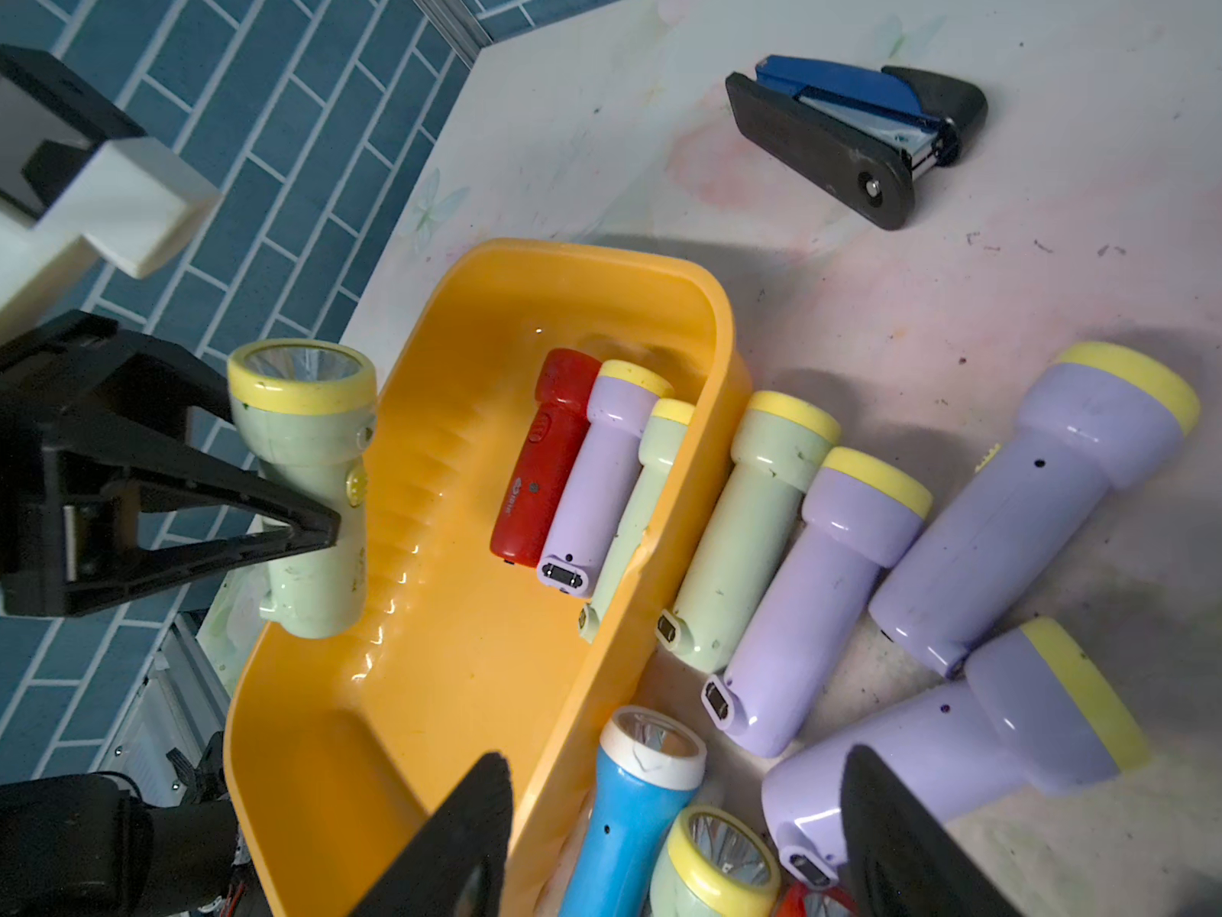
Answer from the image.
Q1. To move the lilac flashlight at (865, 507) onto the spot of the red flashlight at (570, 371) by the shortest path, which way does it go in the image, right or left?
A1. left

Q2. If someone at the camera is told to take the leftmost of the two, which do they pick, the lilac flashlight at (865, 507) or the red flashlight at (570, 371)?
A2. the red flashlight

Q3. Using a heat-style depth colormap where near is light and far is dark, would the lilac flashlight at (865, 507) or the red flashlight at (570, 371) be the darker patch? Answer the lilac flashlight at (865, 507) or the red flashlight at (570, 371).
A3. the red flashlight

